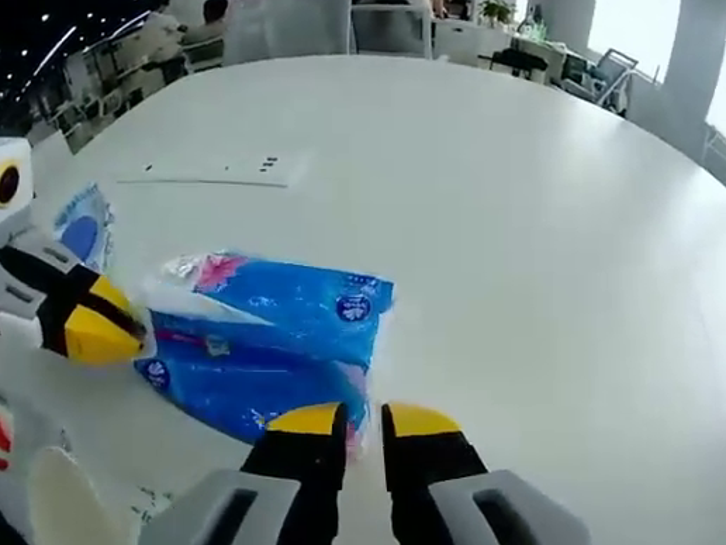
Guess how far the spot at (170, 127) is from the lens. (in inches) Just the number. 16.1
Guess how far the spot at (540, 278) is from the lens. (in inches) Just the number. 7.7
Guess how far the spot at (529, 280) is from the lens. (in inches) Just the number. 7.7
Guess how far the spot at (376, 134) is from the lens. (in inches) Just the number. 12.8
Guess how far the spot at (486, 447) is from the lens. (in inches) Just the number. 5.1
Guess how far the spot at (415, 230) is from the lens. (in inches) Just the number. 8.9
